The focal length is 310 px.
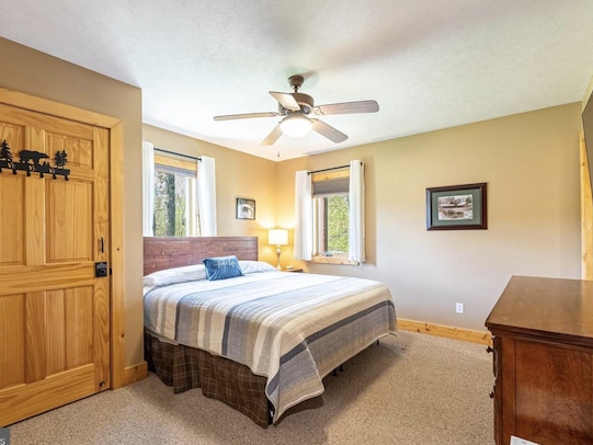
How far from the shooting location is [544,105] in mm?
3256

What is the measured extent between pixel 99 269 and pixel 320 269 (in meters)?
3.26

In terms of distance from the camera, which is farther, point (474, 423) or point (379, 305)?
point (379, 305)

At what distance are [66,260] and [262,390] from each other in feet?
5.62

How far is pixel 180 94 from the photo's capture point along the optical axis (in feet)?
9.38

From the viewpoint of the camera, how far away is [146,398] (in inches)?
93.0

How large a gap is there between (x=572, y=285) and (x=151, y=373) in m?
3.38

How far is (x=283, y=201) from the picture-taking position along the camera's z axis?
5487 mm

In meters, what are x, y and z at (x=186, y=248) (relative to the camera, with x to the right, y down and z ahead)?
(-1.38, 0.32, 3.85)

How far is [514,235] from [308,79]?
110 inches

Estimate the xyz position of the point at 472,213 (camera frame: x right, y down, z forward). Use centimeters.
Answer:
(205, -11, 372)

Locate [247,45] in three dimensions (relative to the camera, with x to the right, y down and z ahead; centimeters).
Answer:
(-34, -121, 210)

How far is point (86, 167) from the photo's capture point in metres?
2.36

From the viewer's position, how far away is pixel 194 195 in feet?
13.9

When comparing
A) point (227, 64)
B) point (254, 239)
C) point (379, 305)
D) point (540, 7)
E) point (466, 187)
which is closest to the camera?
point (540, 7)

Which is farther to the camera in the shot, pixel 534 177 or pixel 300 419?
pixel 534 177

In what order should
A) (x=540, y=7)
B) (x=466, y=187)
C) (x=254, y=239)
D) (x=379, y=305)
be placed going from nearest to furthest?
(x=540, y=7)
(x=379, y=305)
(x=466, y=187)
(x=254, y=239)

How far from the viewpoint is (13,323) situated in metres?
2.02

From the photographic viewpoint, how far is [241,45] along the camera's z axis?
210cm

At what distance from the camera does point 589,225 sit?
293cm

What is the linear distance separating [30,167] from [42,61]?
2.51 feet

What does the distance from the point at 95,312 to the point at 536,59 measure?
388cm

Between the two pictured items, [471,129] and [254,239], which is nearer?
[471,129]
